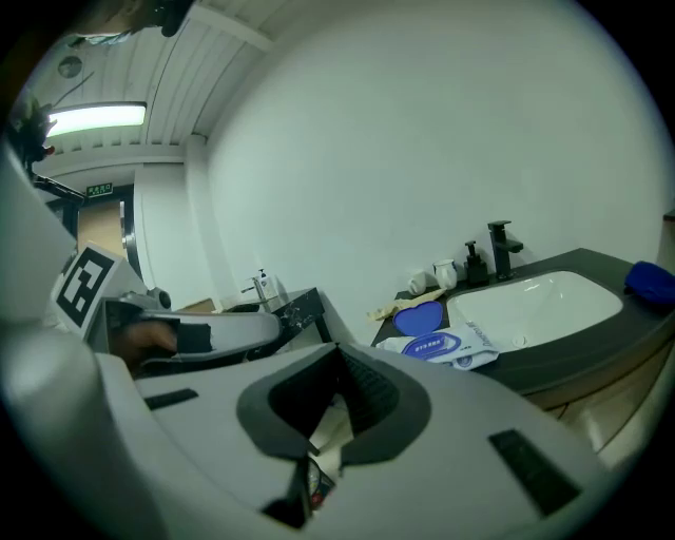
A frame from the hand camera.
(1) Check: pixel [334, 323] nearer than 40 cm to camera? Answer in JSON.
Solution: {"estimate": false}
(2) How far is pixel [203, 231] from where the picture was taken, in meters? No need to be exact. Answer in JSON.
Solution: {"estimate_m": 1.20}
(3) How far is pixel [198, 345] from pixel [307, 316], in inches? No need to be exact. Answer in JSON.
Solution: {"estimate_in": 27}
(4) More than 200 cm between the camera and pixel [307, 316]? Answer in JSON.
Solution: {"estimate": false}
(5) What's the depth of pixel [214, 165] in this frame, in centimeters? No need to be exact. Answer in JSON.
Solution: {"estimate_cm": 117}
